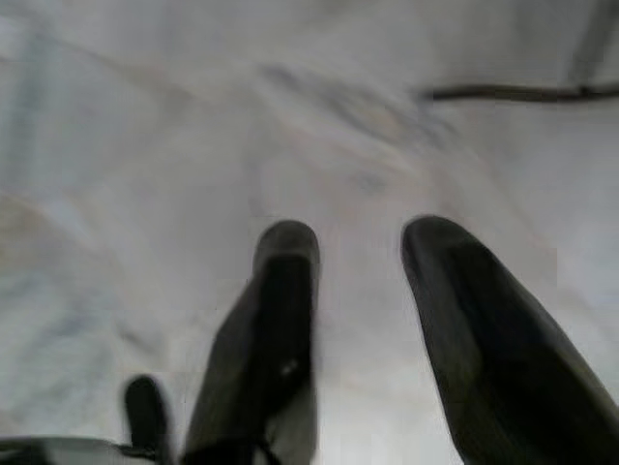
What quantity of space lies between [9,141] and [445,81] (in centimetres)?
86.2

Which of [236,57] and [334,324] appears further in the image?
[236,57]

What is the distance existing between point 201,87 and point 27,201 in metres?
0.405

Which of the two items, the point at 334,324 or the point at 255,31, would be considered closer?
the point at 334,324

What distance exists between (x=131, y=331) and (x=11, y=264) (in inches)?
11.02

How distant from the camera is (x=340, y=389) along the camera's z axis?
2.172ft

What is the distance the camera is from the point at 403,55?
2.457 ft

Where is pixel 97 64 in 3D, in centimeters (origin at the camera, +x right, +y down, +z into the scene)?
(-42.7, -33.3, 77.5)

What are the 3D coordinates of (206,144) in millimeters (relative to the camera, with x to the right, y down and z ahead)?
(-199, -164, 747)

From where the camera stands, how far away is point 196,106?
0.759m

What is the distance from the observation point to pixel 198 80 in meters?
0.765

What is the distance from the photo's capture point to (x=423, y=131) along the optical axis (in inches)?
27.87

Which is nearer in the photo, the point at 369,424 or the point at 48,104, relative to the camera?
the point at 369,424

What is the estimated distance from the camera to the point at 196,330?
0.669 m

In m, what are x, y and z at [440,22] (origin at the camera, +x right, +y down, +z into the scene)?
(0.257, -0.410, 0.765)

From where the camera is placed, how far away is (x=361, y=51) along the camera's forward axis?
0.751 meters

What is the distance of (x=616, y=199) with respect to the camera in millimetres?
728

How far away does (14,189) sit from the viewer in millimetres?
758

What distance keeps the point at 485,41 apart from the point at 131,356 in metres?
0.884

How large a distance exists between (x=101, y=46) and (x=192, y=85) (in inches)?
8.24

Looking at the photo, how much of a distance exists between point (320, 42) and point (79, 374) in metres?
0.752
